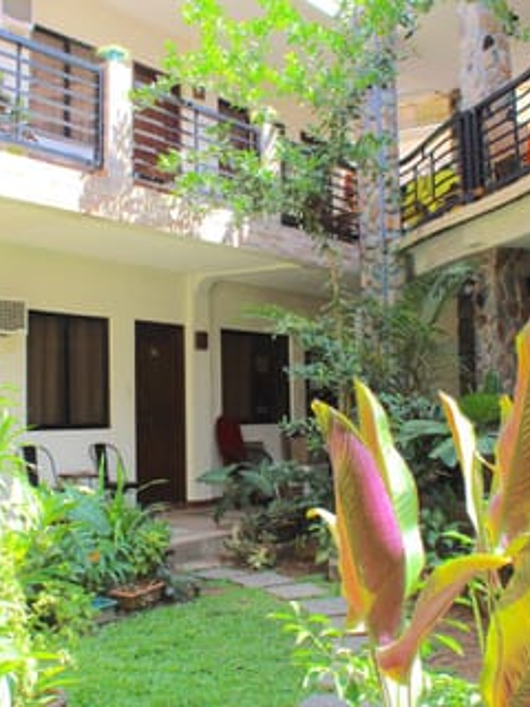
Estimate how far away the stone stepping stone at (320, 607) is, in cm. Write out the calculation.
Edge pixels: (300, 603), (346, 608)
Real span ~ 33.6 cm
Apparent span = sqrt((346 - 300)**2 + (608 - 603)**2) = 46 px
Focal length ~ 810 px
Distance from the camera = focal length * real span / apparent span = 810 * 33.6 / 46 = 591.7 cm
